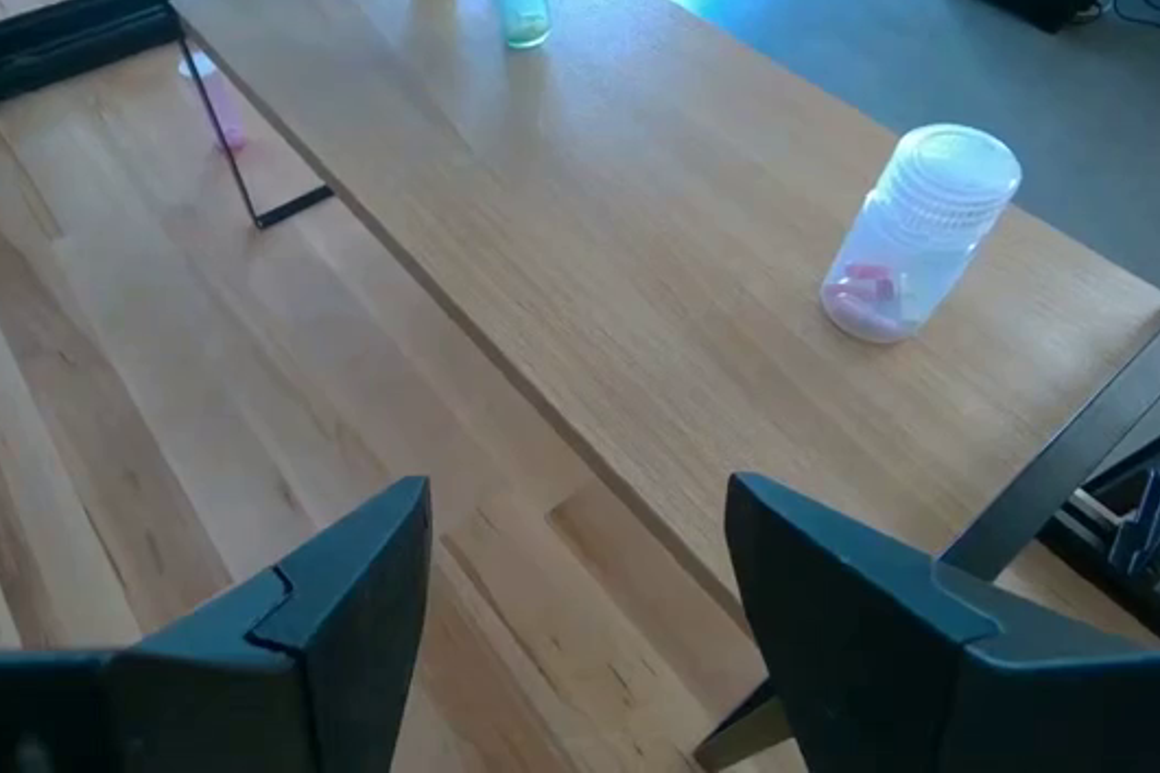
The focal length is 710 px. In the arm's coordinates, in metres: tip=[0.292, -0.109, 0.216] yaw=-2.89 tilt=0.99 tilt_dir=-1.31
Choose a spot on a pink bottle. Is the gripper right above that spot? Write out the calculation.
Pink bottle: pixel (920, 234)
Going straight down, the gripper lands at: (558, 750)
Error right in the image ≈ 0.100 m
Error up in the image ≈ 0.103 m
Image right, in the arm's axes = (cos(yaw), sin(yaw)) = (cos(-2.89), sin(-2.89)) = (-0.969, -0.249)
Image up, in the arm's axes = (-sin(yaw), cos(yaw)) = (0.249, -0.969)
Move = error right · image right + error up · image up = 0.100 · (-0.969, -0.249) + 0.103 · (0.249, -0.969) = (-0.071, -0.125) m
Target = tip + move = (0.292, -0.109) + (-0.071, -0.125) = (0.221, -0.234) m
Length of the move = √((-0.071)² + (-0.125)²) = 0.144 m
Lined up (within 0.02 m)? 0.144 ≥ 0.02, so no
